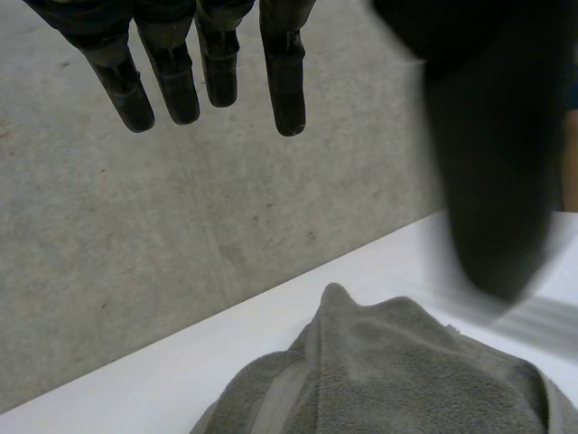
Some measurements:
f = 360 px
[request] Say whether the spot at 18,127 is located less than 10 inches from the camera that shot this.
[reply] No.
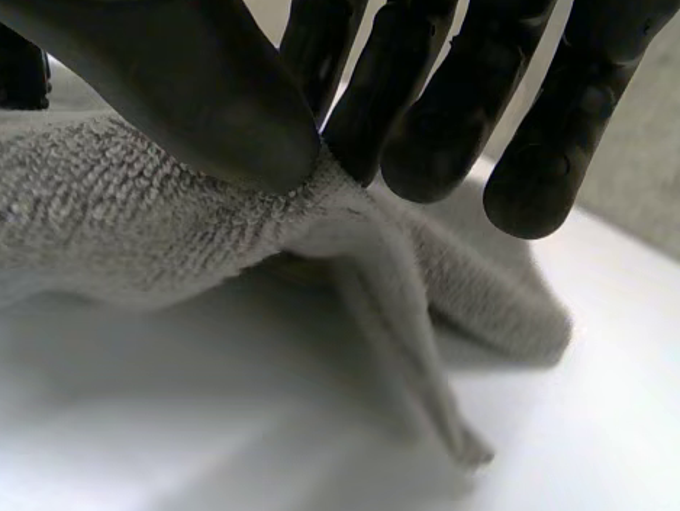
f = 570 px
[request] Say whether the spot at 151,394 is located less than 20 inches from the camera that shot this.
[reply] Yes.
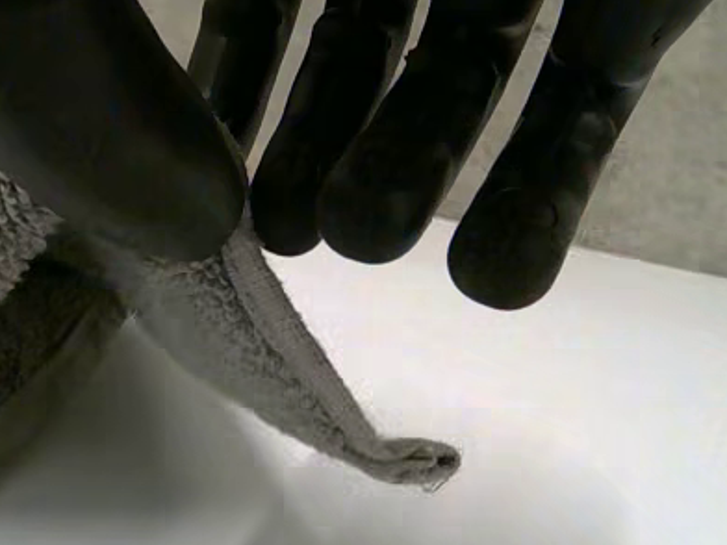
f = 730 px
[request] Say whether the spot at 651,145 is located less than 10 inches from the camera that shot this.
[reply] No.
